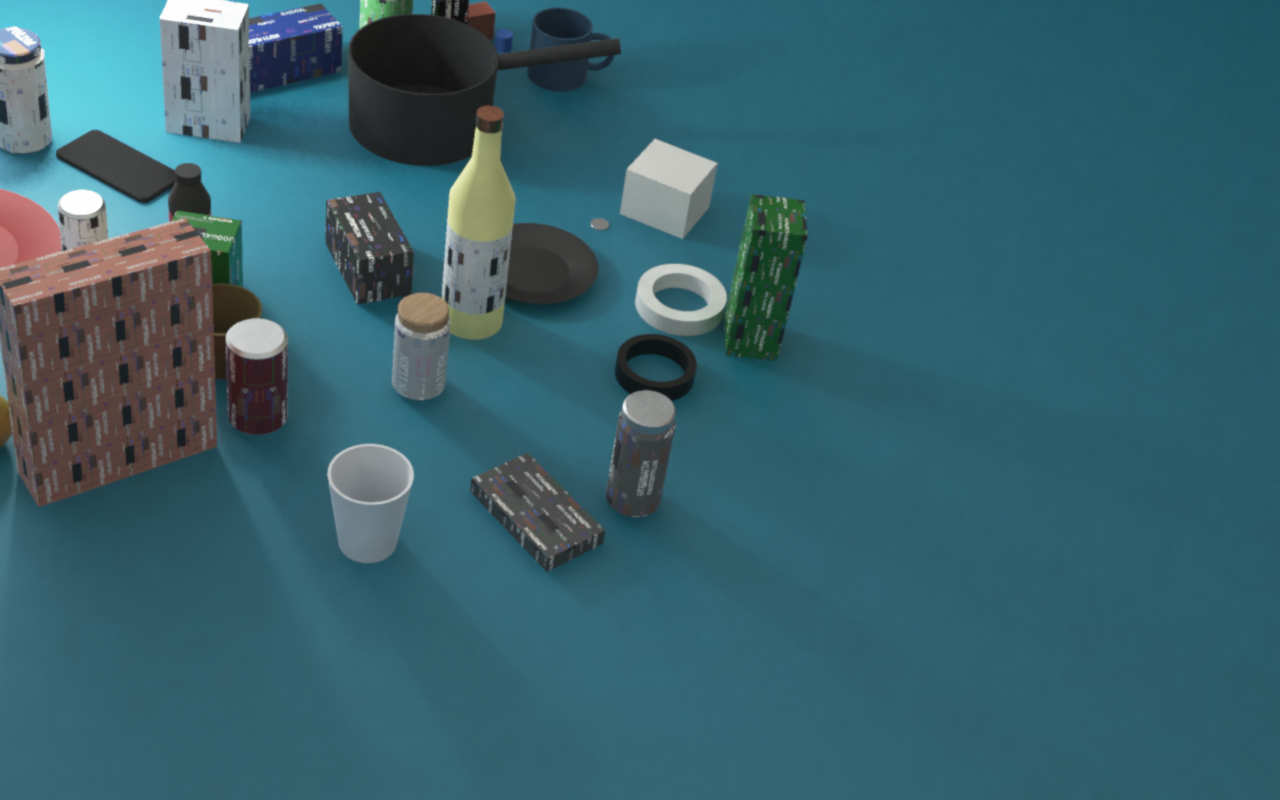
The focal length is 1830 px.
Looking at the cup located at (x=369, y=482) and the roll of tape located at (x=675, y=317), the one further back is the roll of tape.
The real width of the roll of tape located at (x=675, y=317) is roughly 0.11 m.
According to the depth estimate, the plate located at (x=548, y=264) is 2.33 m from the camera.
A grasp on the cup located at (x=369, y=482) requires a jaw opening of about 0.07 m.
